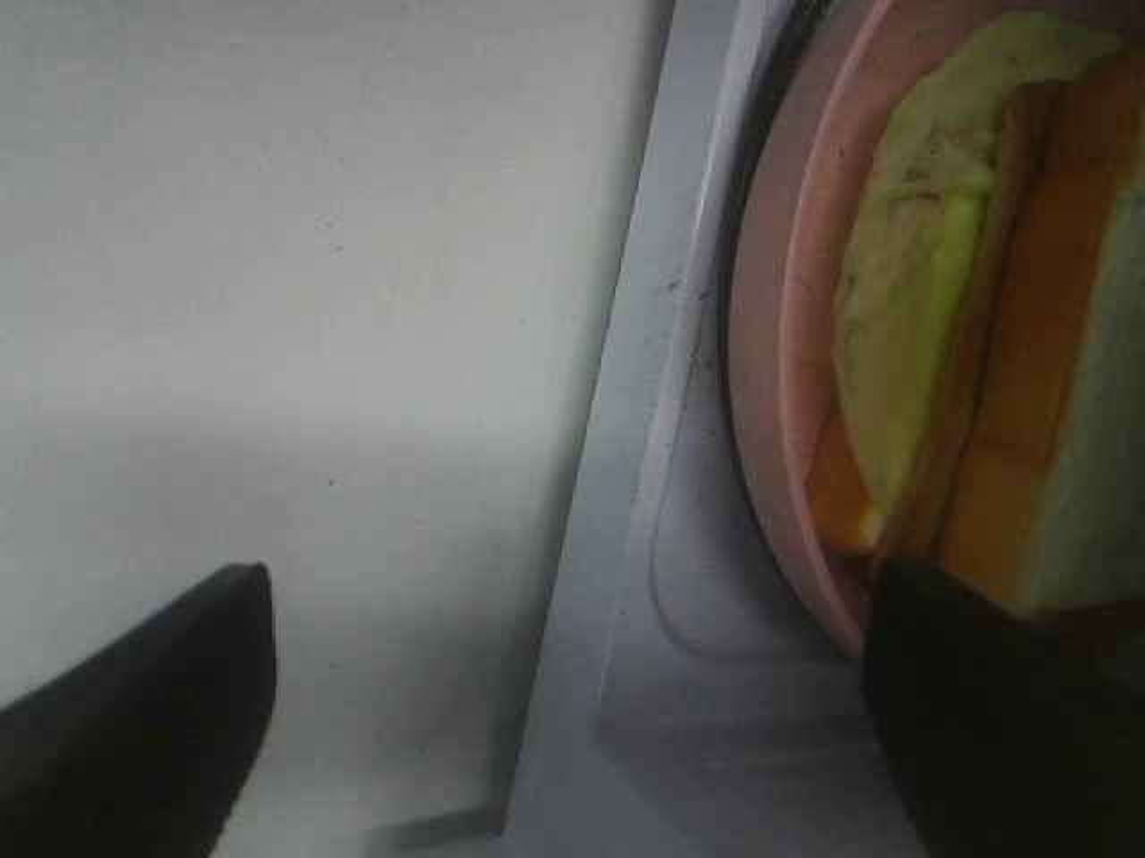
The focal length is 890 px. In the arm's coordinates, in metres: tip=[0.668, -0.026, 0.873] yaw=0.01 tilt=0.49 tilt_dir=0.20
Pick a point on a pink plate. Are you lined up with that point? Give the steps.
Pink plate: pixel (773, 331)
Spot straight below the gripper: (336, 400)
Offset right in the image ~ 0.068 m
Offset up in the image ~ 0.026 m
Image right, in the arm's axes = (cos(yaw), sin(yaw)) = (cos(0.01), sin(0.01)) = (1.000, 0.010)
Image up, in the arm's axes = (-sin(yaw), cos(yaw)) = (-0.010, 1.000)
Move = offset right * image right + offset up * image up = 0.068 * (1.000, 0.010) + 0.026 * (-0.010, 1.000) = (0.068, 0.027) m
Target = tip + move = (0.668, -0.026) + (0.068, 0.027) = (0.736, 0.001) m
Distance to move = sqrt(0.068**2 + 0.027**2) = 0.073 m
Lined up (within 0.02 m)? 0.073 >= 0.02, so no
